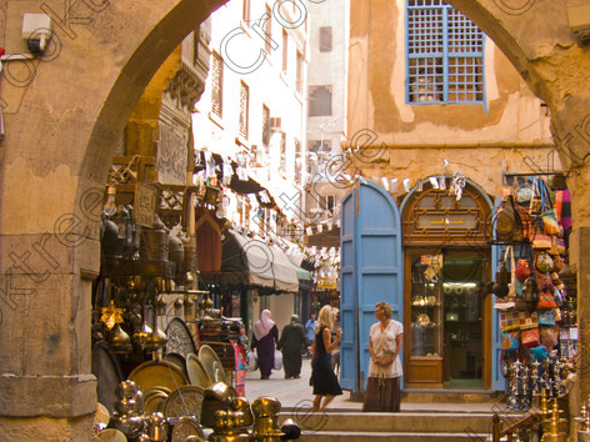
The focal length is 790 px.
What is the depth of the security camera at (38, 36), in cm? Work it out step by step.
Edge pixels: (36, 12), (36, 55)
True size ≈ 25.0 cm
Apparent size = 55 − 12 = 43 px
Distance from the camera = focal length × true size ÷ apparent size = 790 × 25.0 ÷ 43 = 459.3 cm
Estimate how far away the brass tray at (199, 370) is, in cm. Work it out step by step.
Edge pixels: (188, 353), (205, 388)
True size ≈ 41.3 cm
Apparent size = √((205 − 188)² + (388 − 353)²) = 39 px
Distance from the camera = focal length × true size ÷ apparent size = 790 × 41.3 ÷ 39 = 836.6 cm
